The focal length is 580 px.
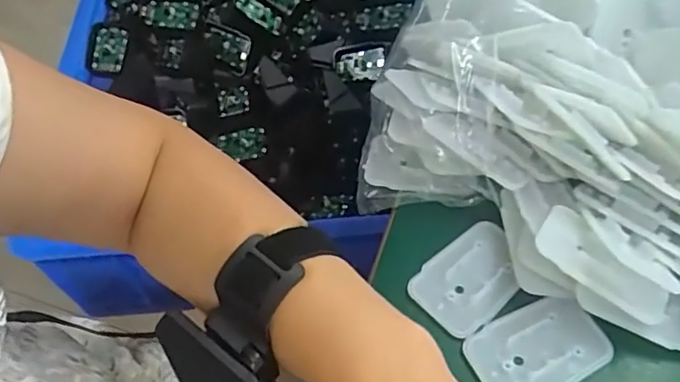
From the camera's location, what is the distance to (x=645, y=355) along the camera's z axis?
0.951 feet

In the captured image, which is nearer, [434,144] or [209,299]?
[209,299]

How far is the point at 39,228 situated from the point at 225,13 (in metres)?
0.40

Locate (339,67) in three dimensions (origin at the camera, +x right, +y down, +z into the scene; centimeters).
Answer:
(-0.1, -13.4, 62.5)

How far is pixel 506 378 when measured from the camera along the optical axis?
286mm

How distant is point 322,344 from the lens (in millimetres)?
244

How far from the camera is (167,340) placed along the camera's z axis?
0.921 ft

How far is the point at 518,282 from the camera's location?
310mm

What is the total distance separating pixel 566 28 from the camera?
0.32 metres

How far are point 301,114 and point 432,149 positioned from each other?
0.29 meters

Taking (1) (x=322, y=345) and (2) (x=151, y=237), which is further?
(2) (x=151, y=237)

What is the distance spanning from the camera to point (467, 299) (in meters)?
0.31

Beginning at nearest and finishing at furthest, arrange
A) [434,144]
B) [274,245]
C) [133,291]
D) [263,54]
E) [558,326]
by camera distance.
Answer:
[274,245] < [558,326] < [434,144] < [133,291] < [263,54]

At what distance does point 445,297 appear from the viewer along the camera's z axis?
315mm

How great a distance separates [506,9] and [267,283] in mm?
222

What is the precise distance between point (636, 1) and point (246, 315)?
0.930 ft

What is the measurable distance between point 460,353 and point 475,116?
5.44 inches

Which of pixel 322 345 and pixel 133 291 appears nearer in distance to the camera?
pixel 322 345

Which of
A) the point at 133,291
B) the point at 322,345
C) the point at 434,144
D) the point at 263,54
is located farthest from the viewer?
the point at 263,54

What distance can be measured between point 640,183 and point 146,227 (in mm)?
262

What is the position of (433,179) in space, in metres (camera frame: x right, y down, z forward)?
(0.057, -0.007, 0.350)

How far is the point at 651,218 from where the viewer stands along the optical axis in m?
0.31

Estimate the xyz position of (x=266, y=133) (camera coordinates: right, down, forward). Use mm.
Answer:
(-80, -63, 633)
